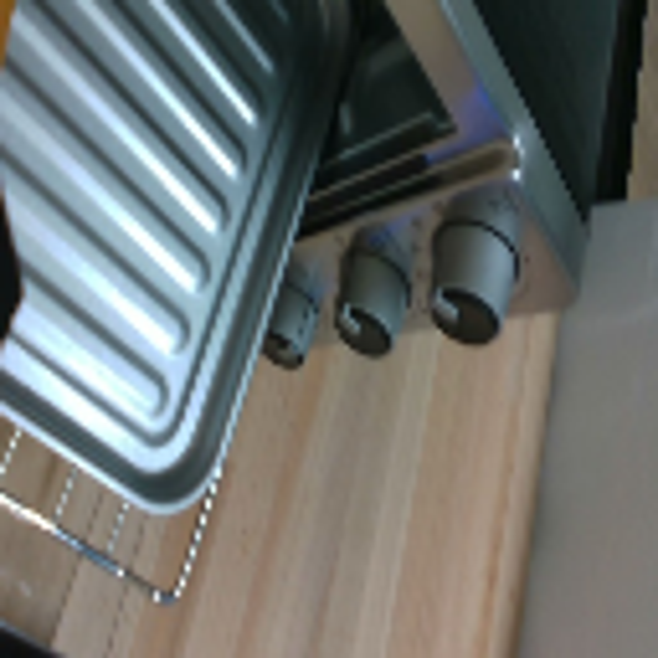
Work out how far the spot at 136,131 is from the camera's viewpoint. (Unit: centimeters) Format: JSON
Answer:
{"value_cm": 26.2}
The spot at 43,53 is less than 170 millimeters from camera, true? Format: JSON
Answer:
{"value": false}
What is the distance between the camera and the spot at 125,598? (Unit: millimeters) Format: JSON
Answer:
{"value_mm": 343}
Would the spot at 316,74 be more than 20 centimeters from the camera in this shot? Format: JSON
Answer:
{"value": true}
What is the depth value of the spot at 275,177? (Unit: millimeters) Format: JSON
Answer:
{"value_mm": 306}
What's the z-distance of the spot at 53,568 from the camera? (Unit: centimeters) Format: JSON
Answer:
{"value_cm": 31.7}
